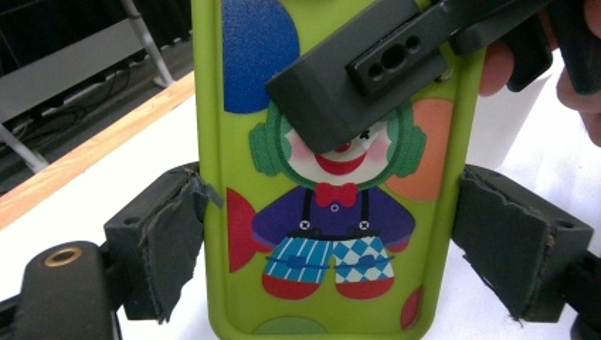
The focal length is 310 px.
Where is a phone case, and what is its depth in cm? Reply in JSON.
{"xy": [328, 230], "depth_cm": 9.2}
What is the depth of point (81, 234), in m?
0.281
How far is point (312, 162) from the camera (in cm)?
8.6
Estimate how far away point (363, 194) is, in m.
0.088
